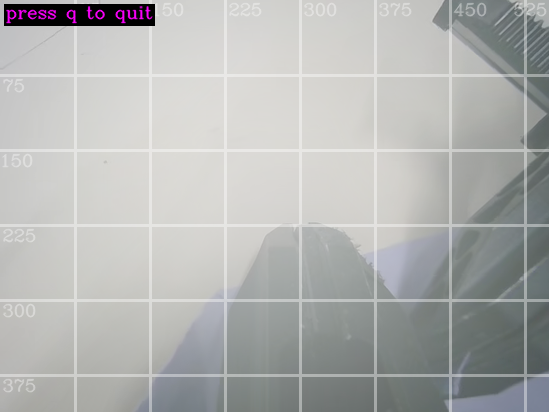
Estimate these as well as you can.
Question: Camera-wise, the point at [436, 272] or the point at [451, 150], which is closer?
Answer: point at [436, 272]

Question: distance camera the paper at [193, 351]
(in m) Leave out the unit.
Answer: 0.076

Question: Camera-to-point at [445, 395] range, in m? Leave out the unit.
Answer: 0.073

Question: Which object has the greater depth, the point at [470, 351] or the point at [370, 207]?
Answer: point at [370, 207]

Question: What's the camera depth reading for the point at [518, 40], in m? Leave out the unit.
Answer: 0.097

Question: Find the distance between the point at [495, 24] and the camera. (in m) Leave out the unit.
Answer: 0.099

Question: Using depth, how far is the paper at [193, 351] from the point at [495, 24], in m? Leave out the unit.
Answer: 0.122

